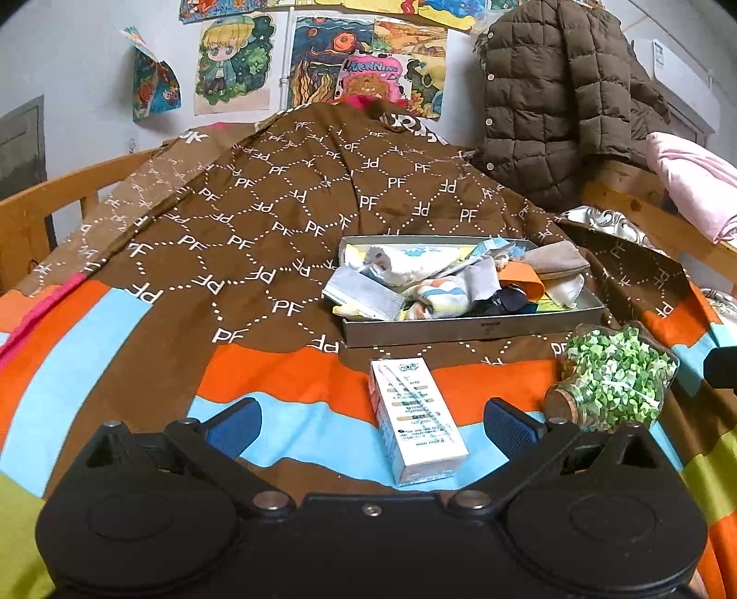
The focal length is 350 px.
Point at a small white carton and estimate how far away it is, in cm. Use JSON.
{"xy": [417, 422], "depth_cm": 26.8}
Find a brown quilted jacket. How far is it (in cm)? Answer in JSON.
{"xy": [562, 92], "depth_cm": 64.7}
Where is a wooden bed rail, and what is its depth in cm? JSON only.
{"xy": [645, 208], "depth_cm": 53.9}
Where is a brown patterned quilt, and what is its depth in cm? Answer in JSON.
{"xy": [286, 194], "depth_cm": 55.0}
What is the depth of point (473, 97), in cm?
103.6
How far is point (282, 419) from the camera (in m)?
0.258
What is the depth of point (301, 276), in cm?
46.5
